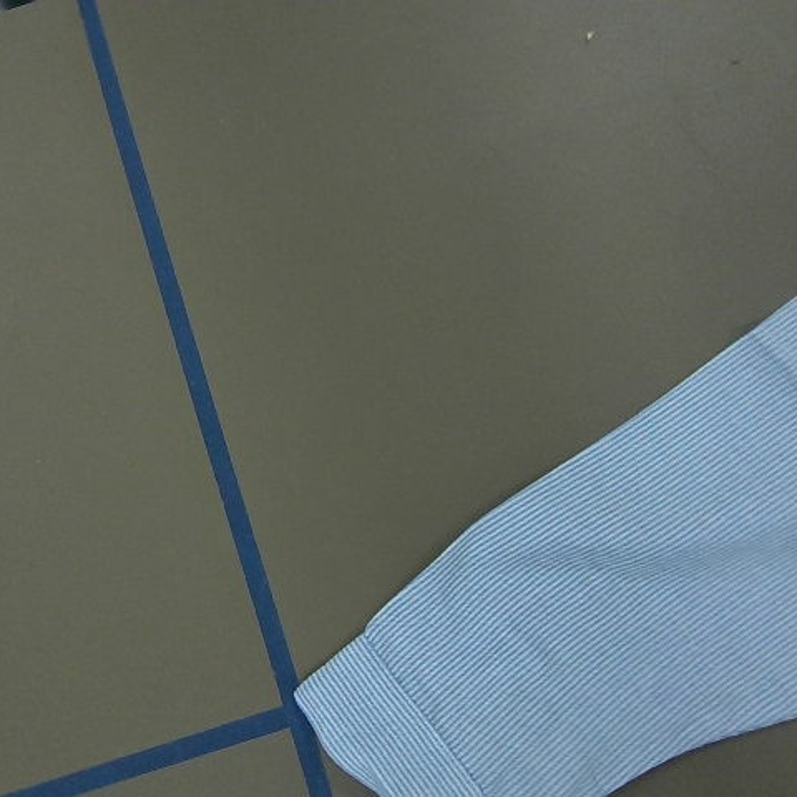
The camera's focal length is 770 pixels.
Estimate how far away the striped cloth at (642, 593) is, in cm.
33.7
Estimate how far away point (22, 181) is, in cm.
41.0
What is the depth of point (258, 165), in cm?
40.5
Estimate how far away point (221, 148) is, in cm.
40.7
